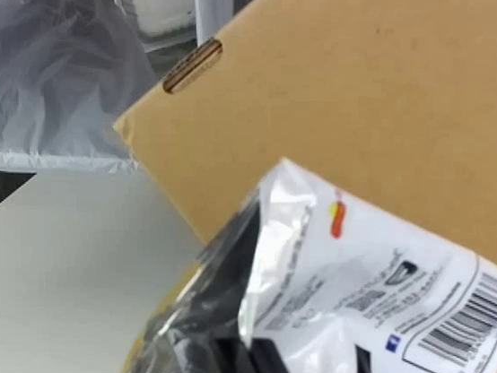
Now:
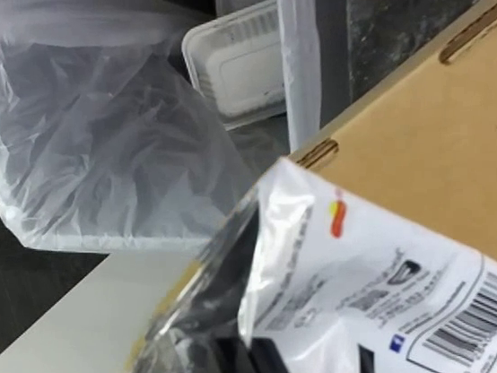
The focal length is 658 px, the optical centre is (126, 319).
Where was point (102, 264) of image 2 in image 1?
[20, 189]
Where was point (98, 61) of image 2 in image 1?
out of view
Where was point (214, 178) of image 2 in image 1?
[126, 97]
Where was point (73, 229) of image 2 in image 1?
out of view
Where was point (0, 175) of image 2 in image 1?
out of view
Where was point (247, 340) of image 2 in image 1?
moved
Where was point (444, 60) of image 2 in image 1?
out of view
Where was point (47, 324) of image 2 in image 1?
out of view
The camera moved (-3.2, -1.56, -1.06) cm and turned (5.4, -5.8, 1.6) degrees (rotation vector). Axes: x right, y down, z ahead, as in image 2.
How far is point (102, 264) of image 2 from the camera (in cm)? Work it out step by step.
Match in image 1: (20, 189)
Lens distortion: small
With the camera's turn undone = (20, 189) rotated by (-5.4, 5.8, -1.6) degrees = (86, 256)
Parallax in x = 86 - 102 = -16 px
Pixels from centre = 86 - 126 = -40 px
Depth = (focal length × move right - pixels from centre × move ahead) / parallax = (658 × (-3.2) - (-40) × (-1.06)) / (-16) = (-2105.6 - 42.4) / (-16) = -2148 / (-16) = 134.2 cm
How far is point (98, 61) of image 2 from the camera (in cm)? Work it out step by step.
Match in image 1: out of view, so can't triangulate
Depth ≈ 84.7 cm
